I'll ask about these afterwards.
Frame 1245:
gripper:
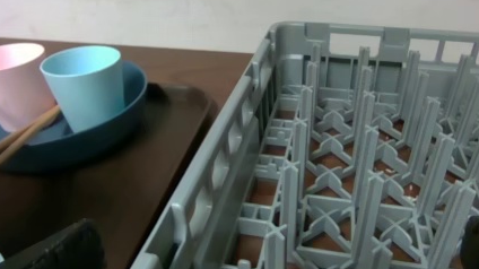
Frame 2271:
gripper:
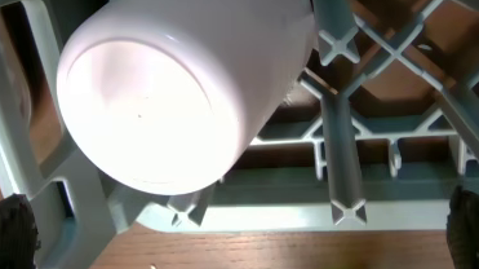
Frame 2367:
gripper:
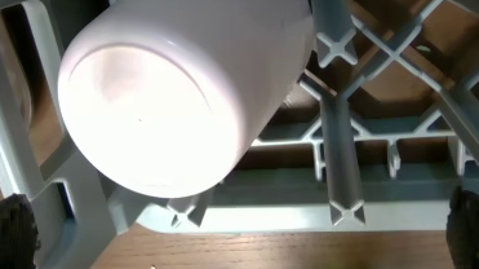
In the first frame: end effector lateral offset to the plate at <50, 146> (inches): left 8.0
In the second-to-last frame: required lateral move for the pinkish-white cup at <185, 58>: left
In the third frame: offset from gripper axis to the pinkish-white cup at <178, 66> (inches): left 0.5; up 1.2
